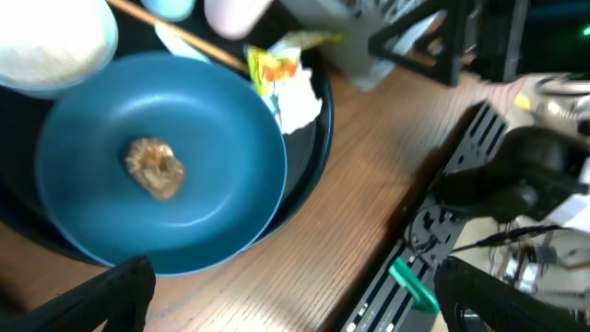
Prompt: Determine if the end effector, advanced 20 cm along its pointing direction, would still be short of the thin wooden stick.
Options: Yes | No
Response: Yes

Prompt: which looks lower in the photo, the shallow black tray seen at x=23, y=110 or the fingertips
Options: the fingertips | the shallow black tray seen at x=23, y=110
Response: the fingertips

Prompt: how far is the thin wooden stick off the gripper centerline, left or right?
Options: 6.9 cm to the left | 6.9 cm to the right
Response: 6.9 cm to the left

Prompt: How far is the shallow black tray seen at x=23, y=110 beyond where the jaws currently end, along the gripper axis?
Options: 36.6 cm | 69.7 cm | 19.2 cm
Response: 19.2 cm

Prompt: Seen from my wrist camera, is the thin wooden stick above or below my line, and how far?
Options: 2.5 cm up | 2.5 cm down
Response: 2.5 cm up

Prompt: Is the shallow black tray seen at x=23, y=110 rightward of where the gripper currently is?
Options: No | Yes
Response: No

